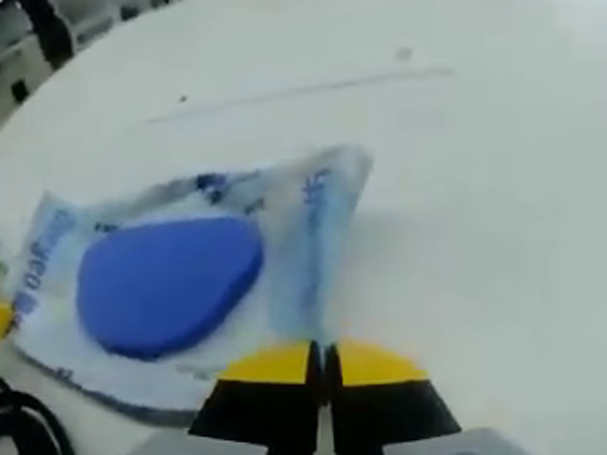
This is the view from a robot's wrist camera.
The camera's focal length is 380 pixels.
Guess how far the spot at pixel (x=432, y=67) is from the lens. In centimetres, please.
24.8 centimetres

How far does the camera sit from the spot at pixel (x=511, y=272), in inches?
5.2 inches

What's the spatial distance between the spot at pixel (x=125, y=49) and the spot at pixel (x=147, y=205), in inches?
19.9 inches

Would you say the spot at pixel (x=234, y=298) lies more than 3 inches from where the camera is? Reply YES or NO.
YES

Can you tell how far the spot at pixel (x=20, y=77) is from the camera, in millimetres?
3403 millimetres

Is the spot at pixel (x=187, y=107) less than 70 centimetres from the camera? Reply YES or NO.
YES

